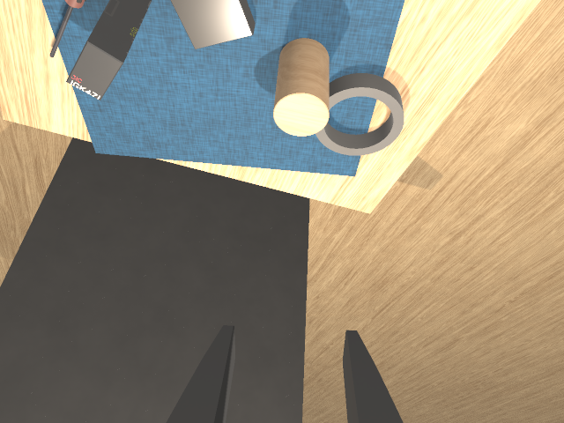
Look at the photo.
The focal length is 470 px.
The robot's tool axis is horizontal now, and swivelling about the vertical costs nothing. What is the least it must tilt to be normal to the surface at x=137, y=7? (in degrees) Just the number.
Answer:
0
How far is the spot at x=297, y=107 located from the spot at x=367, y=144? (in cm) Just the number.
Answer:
15
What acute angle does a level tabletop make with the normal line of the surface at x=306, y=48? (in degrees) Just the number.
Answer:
0
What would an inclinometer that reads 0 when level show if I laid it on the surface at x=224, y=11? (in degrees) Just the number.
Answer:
0
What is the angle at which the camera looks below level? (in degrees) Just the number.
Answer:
38
